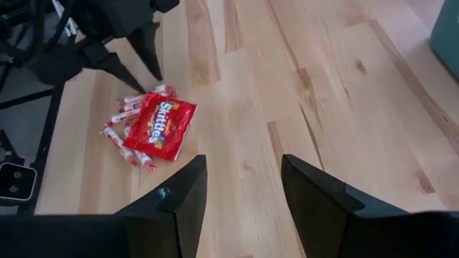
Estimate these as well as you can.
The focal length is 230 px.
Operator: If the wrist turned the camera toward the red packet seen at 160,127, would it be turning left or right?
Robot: left
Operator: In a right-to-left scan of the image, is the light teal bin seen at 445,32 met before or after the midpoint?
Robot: before
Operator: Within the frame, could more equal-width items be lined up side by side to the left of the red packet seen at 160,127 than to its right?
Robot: no
